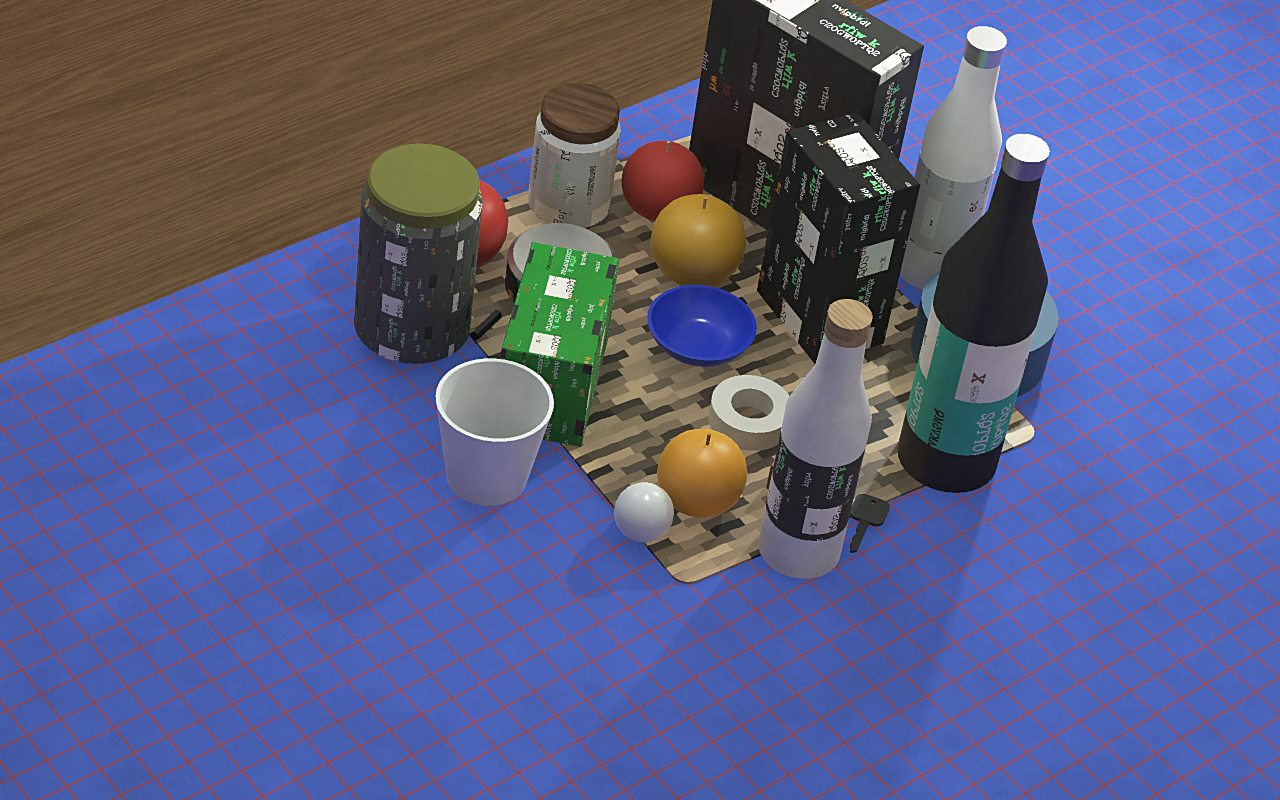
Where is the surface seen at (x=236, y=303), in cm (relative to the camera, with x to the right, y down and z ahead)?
(-30.8, -7.4, 228.2)

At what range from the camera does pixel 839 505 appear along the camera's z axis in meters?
2.09

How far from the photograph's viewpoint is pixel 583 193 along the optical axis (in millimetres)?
2350

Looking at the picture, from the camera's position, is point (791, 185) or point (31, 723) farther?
point (791, 185)

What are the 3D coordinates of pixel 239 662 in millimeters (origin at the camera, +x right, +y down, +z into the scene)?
(-272, 178, 2031)

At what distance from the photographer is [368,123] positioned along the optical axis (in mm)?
3818

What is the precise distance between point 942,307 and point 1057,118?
49.5cm

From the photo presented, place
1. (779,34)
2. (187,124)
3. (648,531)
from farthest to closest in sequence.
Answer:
(187,124), (779,34), (648,531)

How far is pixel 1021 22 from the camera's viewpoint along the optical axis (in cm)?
265.2

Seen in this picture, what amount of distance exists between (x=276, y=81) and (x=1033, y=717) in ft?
6.67

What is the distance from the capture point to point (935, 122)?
229.2 centimetres

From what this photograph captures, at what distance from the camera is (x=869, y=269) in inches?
88.70

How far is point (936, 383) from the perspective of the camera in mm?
2157

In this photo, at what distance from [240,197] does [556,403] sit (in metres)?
1.59

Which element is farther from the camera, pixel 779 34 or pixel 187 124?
pixel 187 124

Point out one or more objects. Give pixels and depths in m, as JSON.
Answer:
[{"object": "bottle", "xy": [956, 158], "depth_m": 2.286}]

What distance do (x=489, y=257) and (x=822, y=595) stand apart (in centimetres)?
39.4

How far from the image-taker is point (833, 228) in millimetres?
2217
